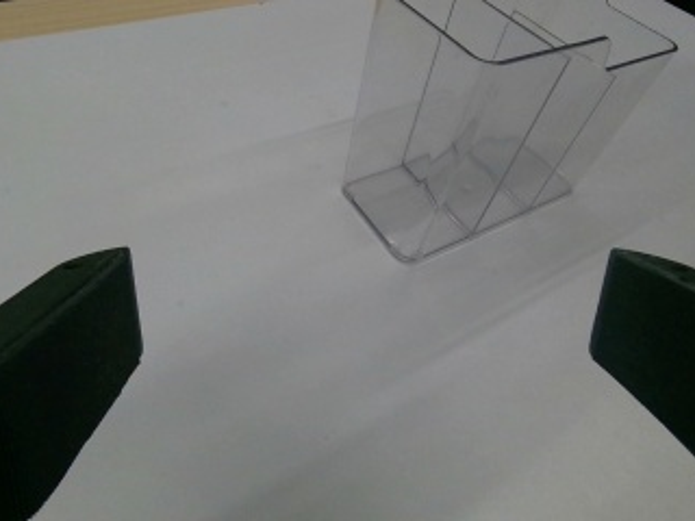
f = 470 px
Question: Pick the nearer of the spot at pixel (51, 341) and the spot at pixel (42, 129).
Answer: spot at pixel (51, 341)

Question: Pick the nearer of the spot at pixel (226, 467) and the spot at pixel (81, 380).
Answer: spot at pixel (81, 380)

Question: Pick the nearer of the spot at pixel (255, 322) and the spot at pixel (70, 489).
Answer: spot at pixel (70, 489)

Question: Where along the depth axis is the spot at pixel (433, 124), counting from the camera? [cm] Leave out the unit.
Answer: 17.2

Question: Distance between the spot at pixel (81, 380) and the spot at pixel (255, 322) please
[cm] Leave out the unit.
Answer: 11.6

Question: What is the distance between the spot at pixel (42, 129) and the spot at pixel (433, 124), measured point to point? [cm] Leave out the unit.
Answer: 20.3

